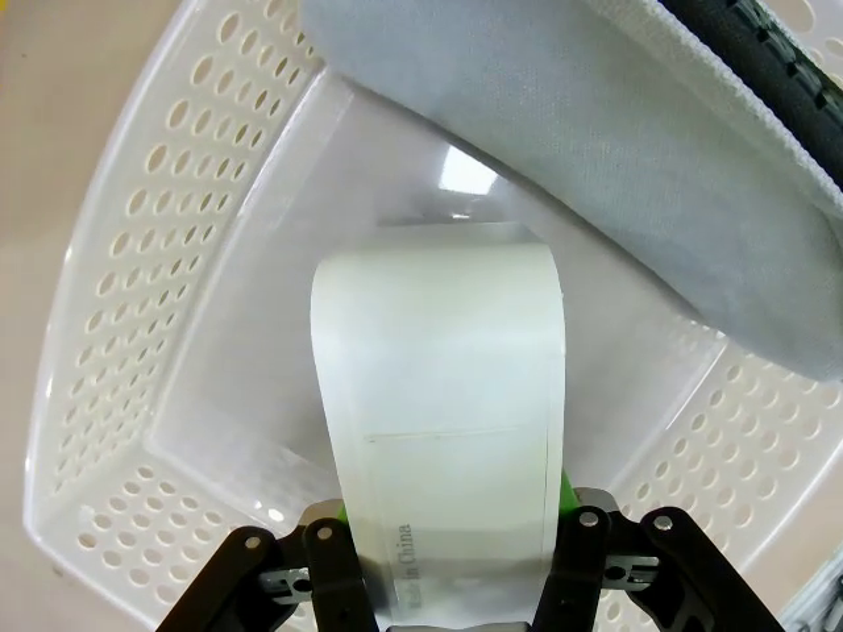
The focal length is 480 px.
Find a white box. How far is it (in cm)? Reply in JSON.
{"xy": [435, 383], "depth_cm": 8.5}
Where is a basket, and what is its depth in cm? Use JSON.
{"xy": [138, 278], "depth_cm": 12.6}
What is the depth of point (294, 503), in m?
0.193
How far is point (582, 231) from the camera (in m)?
0.164
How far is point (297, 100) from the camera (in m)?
0.152
